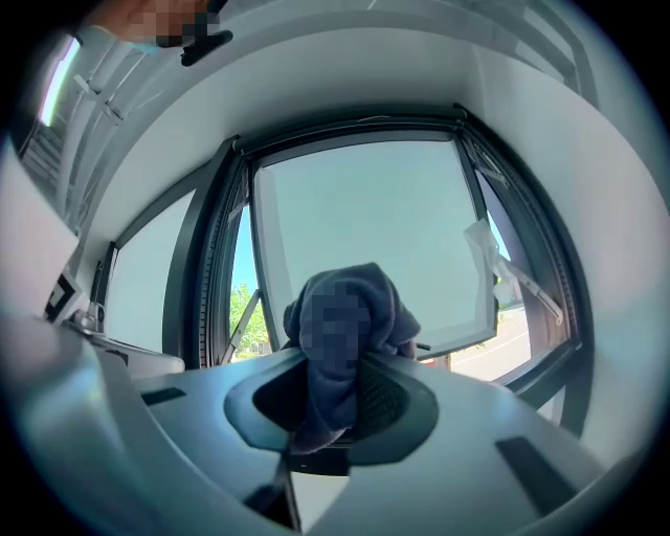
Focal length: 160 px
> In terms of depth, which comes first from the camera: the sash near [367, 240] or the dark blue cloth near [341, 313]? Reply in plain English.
The dark blue cloth, I think.
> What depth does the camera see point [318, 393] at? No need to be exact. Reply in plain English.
6 cm from the camera.
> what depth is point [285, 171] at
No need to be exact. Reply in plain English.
That's 53 cm.
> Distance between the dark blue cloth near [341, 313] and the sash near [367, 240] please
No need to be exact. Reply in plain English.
Approximately 45 cm.
